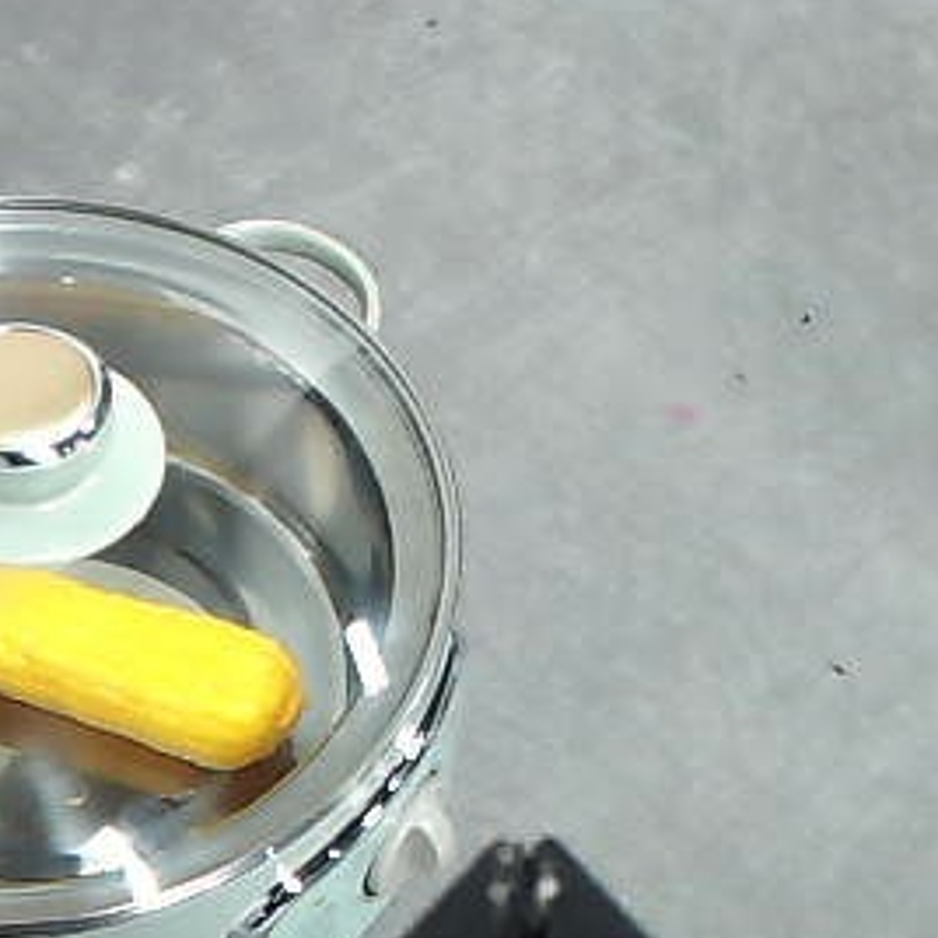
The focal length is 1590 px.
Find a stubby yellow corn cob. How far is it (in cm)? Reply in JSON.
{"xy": [204, 691], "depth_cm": 47.4}
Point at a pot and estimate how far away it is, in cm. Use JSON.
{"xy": [89, 904], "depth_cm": 38.7}
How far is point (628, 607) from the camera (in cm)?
62.4
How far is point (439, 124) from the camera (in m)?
0.754
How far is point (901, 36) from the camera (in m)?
0.849
